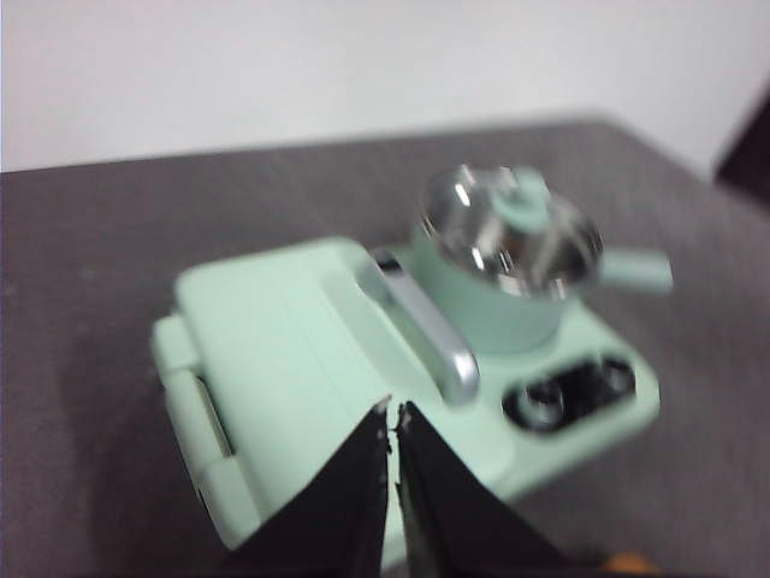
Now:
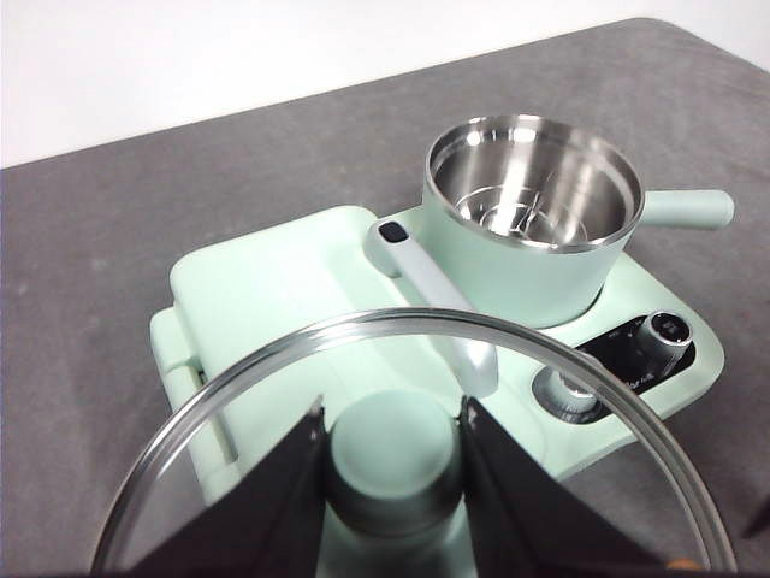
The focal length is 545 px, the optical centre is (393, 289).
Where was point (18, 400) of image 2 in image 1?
[2, 396]
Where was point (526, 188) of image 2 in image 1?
[501, 238]
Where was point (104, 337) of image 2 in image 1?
[92, 343]
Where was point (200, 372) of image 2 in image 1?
[198, 376]
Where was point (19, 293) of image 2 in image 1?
[7, 294]
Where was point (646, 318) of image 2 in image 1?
[599, 360]
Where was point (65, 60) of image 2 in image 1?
[75, 81]
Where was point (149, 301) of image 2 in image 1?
[139, 312]
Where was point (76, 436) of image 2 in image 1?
[61, 435]
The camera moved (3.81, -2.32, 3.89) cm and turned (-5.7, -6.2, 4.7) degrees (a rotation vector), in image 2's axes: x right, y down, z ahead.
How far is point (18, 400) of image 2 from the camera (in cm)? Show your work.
Match in image 1: (2, 396)
Lens distortion: small
Corrected for the turn = (2, 396) rotated by (5.7, 6.2, -4.7) degrees = (97, 362)
Shift in x = 97 - 18 = 79 px
Pixels from centre = 97 - 393 = -296 px
Depth = (focal length × move right - pixels from centre × move ahead) / shift = (545 × 3.81 - (-296) × 3.89) / 79 = (2076.45 - (-1151.44)) / 79 = 3227.89 / 79 = 40.9 cm
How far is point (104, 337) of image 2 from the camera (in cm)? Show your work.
Match in image 1: (92, 343)
Lens distortion: small
Corrected for the turn = (92, 343) rotated by (5.7, 6.2, -4.7) degrees = (169, 308)
Shift in x = 169 - 104 = 65 px
Pixels from centre = 169 - 393 = -224 px
Depth = (focal length × move right - pixels from centre × move ahead) / shift = (545 × 3.81 - (-224) × 3.89) / 65 = (2076.45 - (-871.36)) / 65 = 2947.81 / 65 = 45.4 cm
